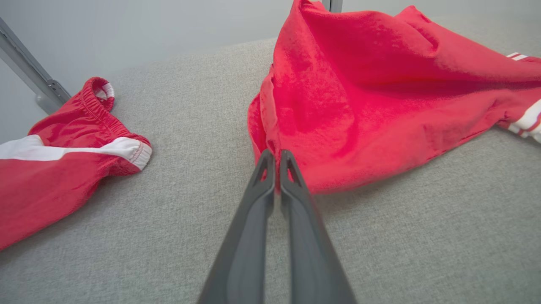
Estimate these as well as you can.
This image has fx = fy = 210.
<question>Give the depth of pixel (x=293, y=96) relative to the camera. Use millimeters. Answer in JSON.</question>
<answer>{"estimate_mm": 203}</answer>
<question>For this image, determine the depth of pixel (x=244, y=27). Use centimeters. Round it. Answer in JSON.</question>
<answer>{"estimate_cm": 69}</answer>
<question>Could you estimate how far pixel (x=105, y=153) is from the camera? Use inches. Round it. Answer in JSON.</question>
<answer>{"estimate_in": 7}</answer>
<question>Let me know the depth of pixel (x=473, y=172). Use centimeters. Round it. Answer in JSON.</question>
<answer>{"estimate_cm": 17}</answer>
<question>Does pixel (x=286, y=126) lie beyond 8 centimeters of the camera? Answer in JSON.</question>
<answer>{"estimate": true}</answer>
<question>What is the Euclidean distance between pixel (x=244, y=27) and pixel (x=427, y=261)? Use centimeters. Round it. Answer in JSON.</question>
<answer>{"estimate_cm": 75}</answer>
